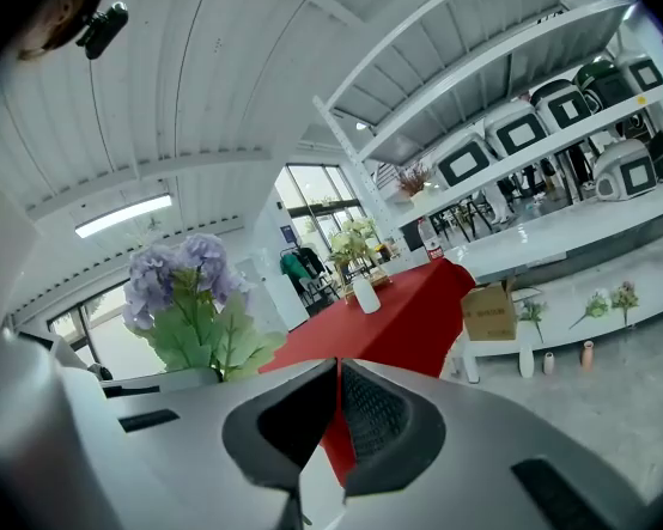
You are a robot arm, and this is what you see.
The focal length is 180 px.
**Question:** the depth at the point at (414, 146) (m)? Digits only.
**Answer:** 1.05

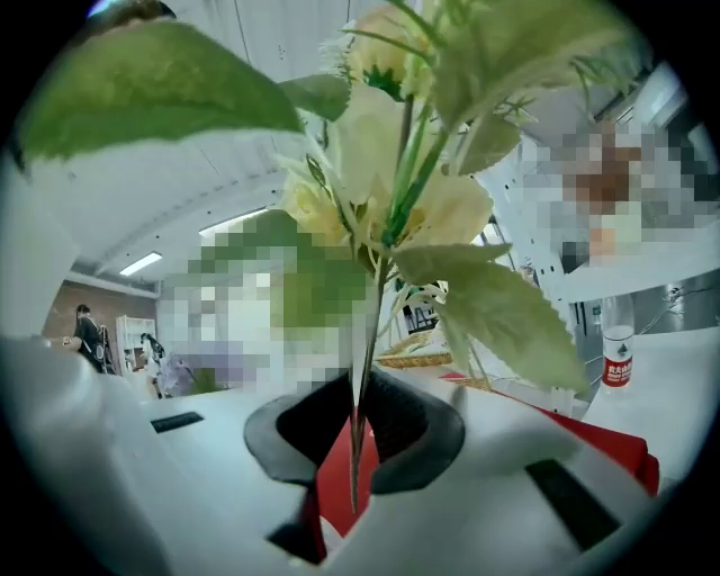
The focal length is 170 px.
**Question:** the depth at the point at (235, 195) (m)? Digits only.
**Answer:** 1.71

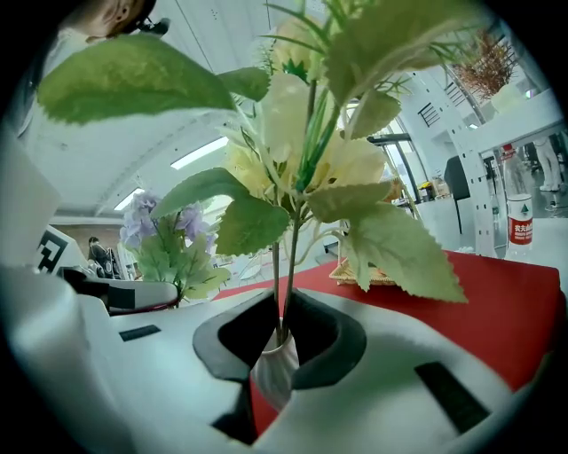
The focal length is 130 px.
**Question:** the depth at the point at (272, 282) (m)? Digits only.
**Answer:** 0.52

